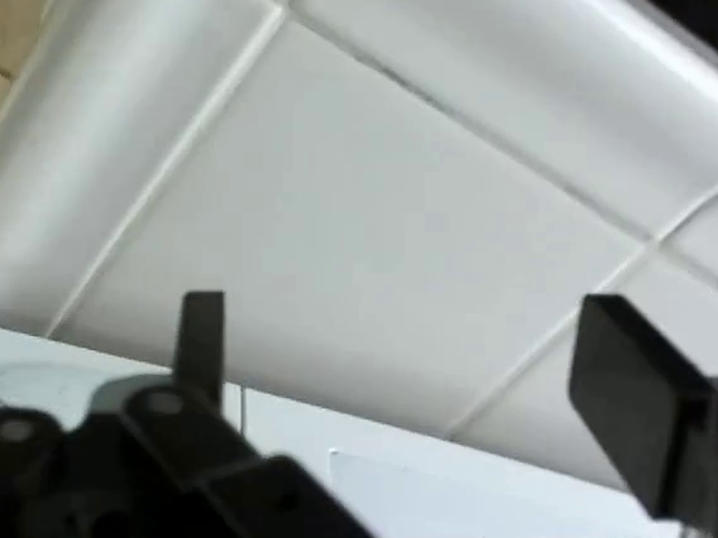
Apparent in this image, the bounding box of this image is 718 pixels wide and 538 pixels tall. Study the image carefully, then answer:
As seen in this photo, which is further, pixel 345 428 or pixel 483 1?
pixel 345 428

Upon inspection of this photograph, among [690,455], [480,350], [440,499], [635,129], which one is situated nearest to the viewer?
[690,455]

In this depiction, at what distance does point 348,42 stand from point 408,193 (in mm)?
58

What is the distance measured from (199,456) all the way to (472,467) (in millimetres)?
246

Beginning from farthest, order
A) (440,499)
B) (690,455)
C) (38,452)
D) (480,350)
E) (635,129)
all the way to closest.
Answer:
(480,350) > (440,499) > (635,129) > (690,455) > (38,452)

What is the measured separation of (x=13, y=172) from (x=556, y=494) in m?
0.225

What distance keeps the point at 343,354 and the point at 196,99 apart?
11.7 cm

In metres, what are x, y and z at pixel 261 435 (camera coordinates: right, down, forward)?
(-0.033, 0.054, 0.303)

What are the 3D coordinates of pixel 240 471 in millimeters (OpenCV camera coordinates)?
(-13, 22, 100)

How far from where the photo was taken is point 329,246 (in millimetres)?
313

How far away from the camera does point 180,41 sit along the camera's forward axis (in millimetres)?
257

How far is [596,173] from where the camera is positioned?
0.306m

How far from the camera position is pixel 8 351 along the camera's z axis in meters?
0.284

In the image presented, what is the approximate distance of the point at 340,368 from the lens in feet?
1.135

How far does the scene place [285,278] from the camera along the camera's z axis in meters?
0.318

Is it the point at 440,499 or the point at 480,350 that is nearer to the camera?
the point at 440,499

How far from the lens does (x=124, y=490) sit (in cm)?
11.2

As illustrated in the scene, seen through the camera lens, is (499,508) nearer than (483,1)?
No

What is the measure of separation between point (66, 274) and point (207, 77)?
0.086 m

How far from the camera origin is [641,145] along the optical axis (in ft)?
0.986

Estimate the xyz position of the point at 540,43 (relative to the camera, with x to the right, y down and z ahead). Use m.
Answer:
(0.051, -0.065, 0.274)

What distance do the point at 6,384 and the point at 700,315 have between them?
0.791 feet

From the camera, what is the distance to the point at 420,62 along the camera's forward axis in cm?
27.5
